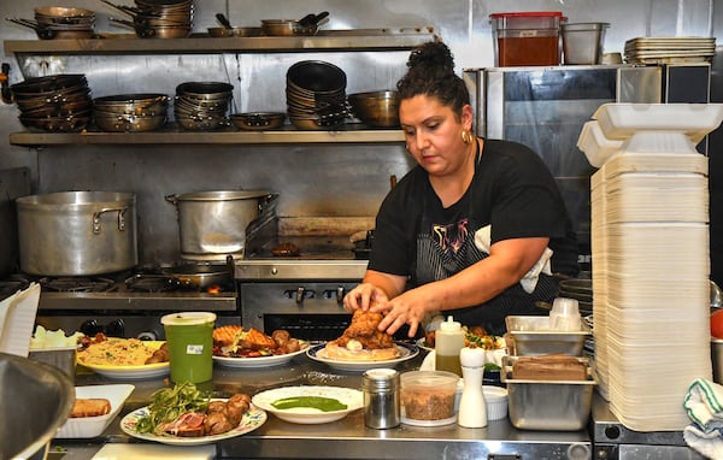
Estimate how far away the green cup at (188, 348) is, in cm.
281.2
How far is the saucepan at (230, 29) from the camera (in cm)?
527.0
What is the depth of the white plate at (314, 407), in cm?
260.9
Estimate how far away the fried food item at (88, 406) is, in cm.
247.1
